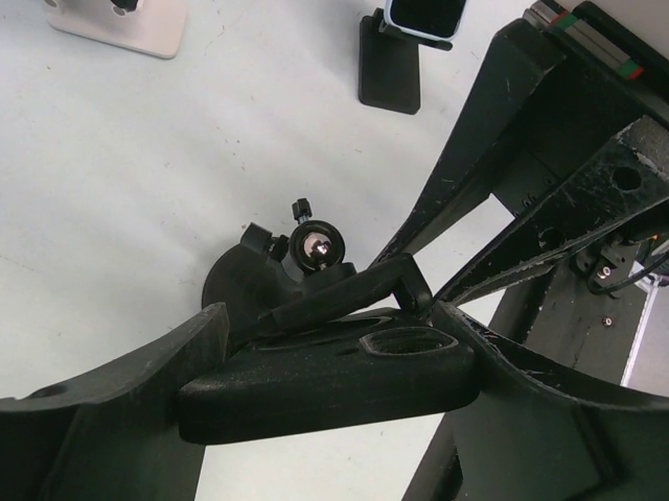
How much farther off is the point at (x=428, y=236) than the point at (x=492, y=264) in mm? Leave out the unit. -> 28
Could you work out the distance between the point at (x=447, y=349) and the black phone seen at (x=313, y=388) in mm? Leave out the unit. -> 46
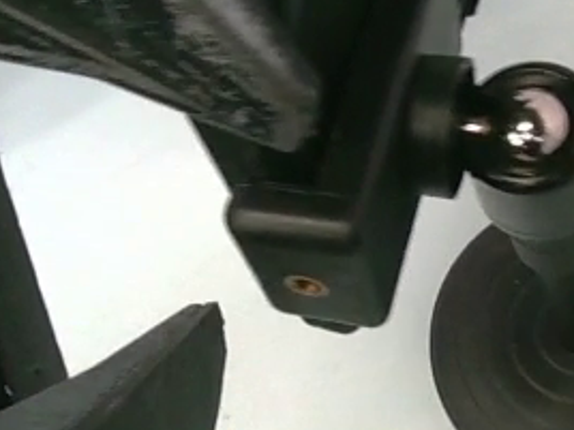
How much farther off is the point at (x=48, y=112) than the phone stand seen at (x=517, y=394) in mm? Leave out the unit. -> 144
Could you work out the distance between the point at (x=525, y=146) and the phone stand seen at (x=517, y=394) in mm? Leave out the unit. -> 171
